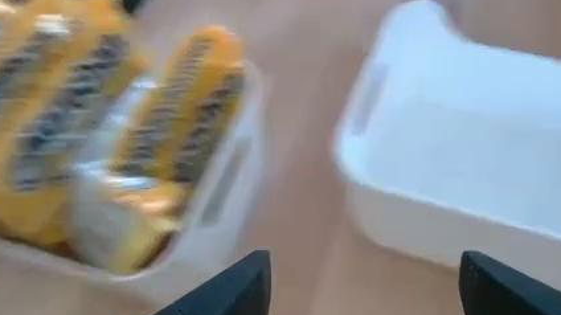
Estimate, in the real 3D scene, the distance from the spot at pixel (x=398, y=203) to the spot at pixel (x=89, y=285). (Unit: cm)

20 centimeters

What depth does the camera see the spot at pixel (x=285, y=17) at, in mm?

395 millimeters

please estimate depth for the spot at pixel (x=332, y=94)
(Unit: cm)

34 centimeters

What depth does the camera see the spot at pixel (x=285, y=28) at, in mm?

387 millimeters

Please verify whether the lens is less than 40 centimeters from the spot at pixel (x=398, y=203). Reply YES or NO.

YES

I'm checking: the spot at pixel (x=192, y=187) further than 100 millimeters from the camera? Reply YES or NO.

YES

